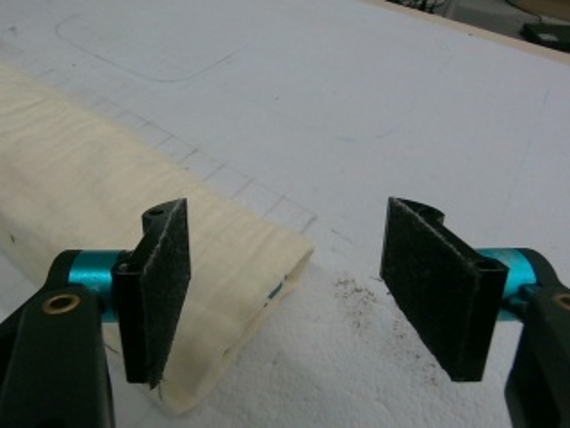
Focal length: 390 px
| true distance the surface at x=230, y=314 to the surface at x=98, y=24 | 299 millimeters |
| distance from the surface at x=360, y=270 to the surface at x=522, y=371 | 105 millimeters |
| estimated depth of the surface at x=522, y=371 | 71 millimeters |
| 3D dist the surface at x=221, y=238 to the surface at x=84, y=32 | 257 millimeters |
